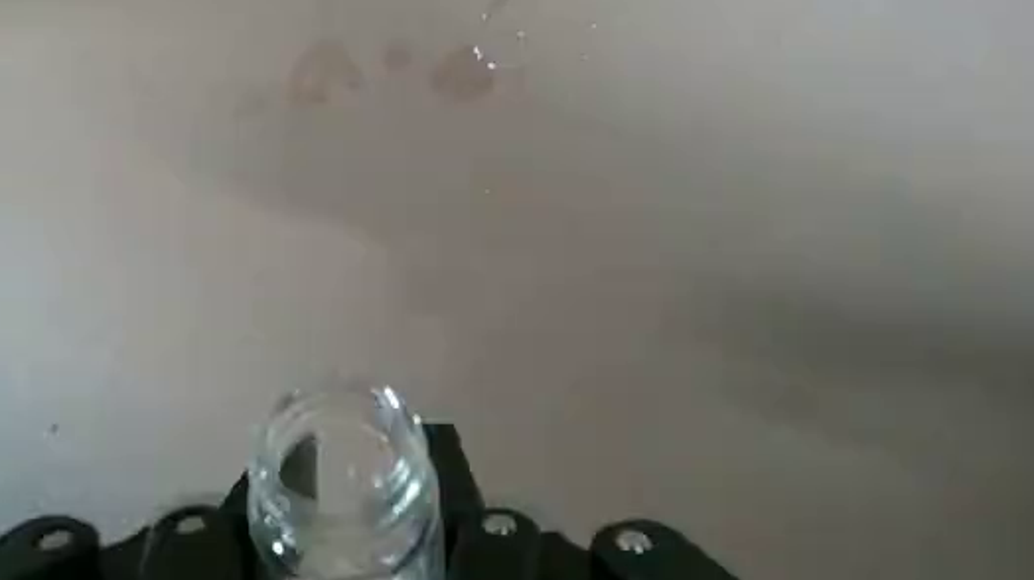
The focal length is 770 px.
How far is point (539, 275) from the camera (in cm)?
28.0
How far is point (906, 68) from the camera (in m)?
0.270
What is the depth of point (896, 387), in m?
0.259
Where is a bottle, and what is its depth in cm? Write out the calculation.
Pixel: (342, 478)
Edges: (251, 528), (441, 528)
Size in the image = 441 − 251 = 190 px
Real size ≈ 2.8 cm
Depth = focal length × real size ÷ size in the image = 770 × 2.8 ÷ 190 = 11.3 cm
